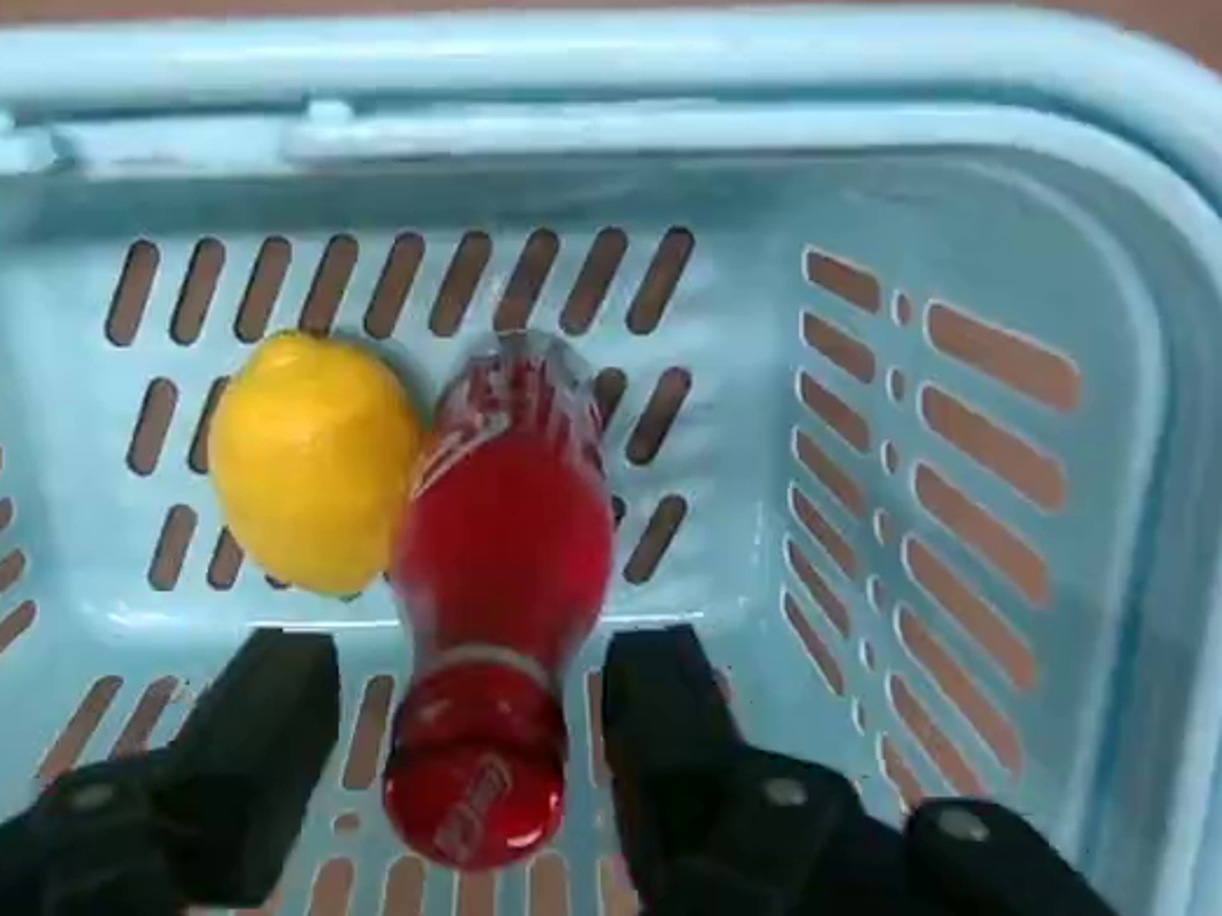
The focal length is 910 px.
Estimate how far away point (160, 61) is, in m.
0.109
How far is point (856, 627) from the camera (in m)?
0.251
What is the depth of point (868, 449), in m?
0.239
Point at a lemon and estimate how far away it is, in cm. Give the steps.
Position in the image: (311, 463)
Edge pixels: (275, 579), (345, 343)
Size in pixels = √((345 - 275)² + (579 - 343)²) = 246 px
True size ≈ 7.6 cm
Distance = focal length · true size / size in pixels = 910 · 7.6 / 246 = 28.1 cm
